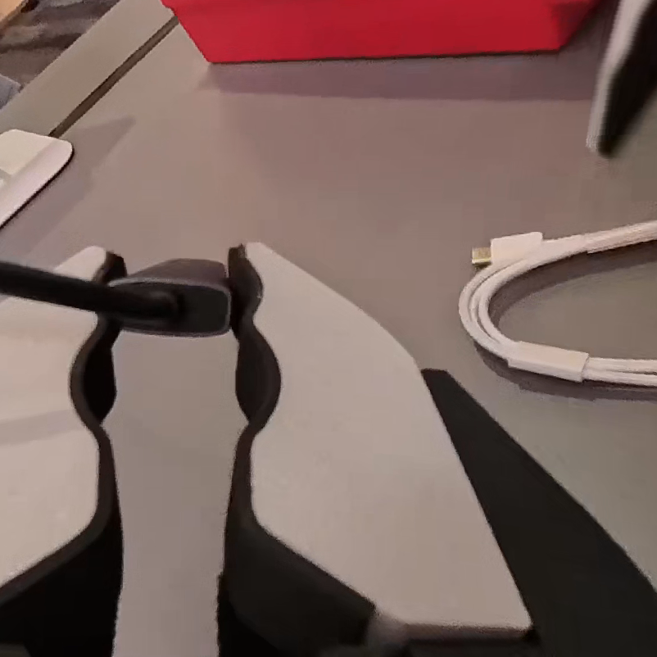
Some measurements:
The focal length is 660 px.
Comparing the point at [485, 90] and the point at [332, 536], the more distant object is the point at [485, 90].
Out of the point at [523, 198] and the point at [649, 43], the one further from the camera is the point at [523, 198].
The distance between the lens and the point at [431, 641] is 7 centimetres.
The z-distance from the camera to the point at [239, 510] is 7 centimetres.
